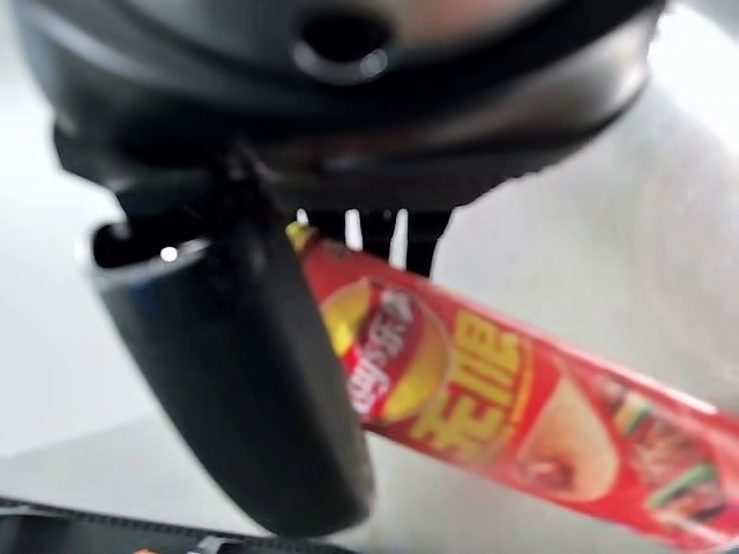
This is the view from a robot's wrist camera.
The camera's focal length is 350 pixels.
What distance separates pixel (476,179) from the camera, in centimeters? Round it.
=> 6 centimeters
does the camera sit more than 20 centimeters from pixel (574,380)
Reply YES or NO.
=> NO
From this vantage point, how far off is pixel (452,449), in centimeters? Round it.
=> 10 centimeters
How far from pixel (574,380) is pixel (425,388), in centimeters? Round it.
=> 4 centimeters
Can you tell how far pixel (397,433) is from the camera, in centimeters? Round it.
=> 10 centimeters
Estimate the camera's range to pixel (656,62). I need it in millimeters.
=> 260 millimeters
